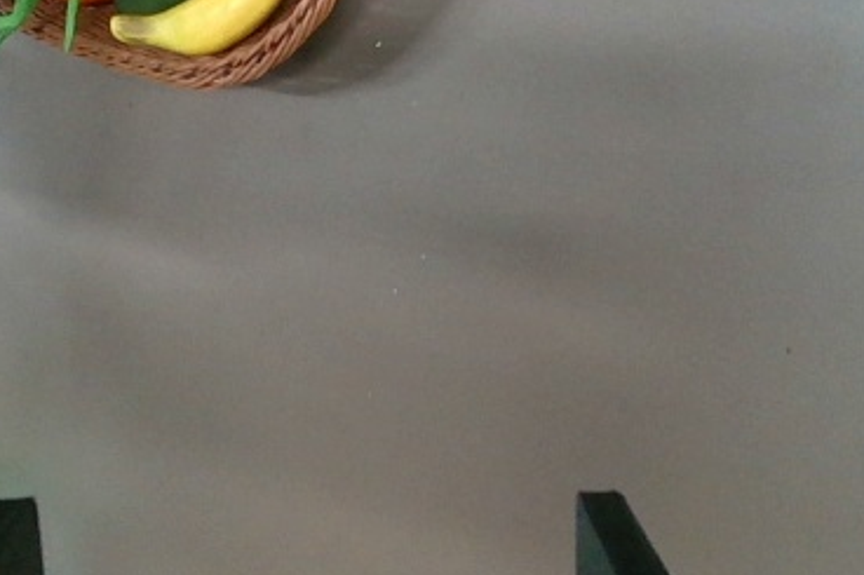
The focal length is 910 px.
Q: What is the two-direction offset between the gripper axis and the long yellow banana? I need it in centimetres.
A: left: 7.8 and up: 10.8
Q: With 69cm more along my pointing direction, would I still be short of the long yellow banana? True or false?
A: False.
